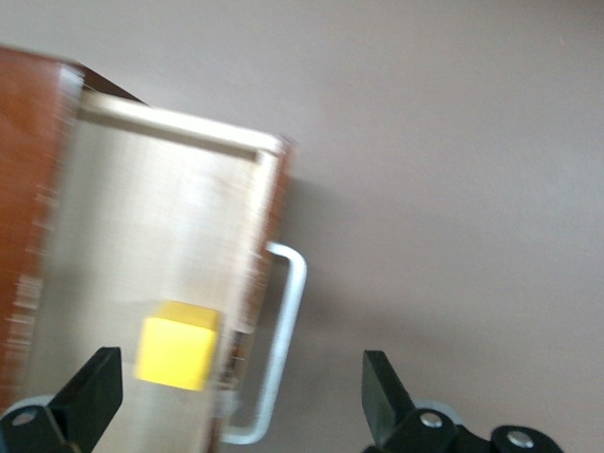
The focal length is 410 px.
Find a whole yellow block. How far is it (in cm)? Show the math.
Pixel: (178, 344)
Edges: (169, 385), (186, 304)
Apparent size = √((186 − 169)² + (385 − 304)²) = 83 px
Real size ≈ 6.4 cm
Depth = focal length × real size / apparent size = 410 × 6.4 / 83 = 31.6 cm
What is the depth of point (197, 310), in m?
0.340
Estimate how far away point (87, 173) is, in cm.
31.9
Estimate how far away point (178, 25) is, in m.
0.457
